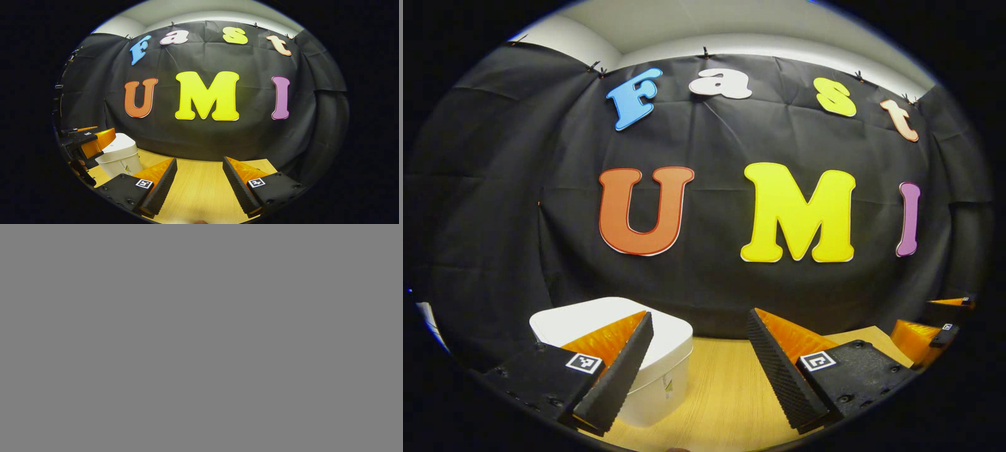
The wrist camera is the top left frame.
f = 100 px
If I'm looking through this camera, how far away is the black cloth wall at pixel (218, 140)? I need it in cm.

About 65.3 cm.

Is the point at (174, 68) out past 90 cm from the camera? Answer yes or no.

No.

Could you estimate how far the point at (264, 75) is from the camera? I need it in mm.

About 546 mm.

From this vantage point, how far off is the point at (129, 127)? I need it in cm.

About 78.0 cm.

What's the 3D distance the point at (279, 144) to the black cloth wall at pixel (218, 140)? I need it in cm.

About 51.8 cm.

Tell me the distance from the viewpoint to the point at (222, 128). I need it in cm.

About 63.4 cm.

